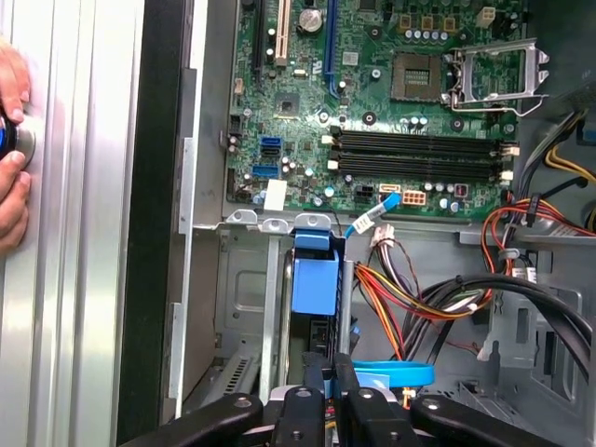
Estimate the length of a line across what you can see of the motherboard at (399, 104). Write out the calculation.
Actual size ~ 24.1 cm
Edge pixels: (231, 96), (514, 111)
Size in pixels = sqrt((514 - 231)**2 + (111 - 96)**2) = 283 px
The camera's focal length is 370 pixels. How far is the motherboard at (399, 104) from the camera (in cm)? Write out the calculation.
Depth = focal length * actual size / size in pixels = 370 * 24.1 / 283 = 31.5 cm
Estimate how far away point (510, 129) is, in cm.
30.8
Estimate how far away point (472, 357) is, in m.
0.327
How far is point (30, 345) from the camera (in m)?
0.345
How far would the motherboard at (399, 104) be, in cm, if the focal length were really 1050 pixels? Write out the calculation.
Depth = focal length * actual size / size in pixels = 1050 * 24.1 / 283 = 89.4 cm
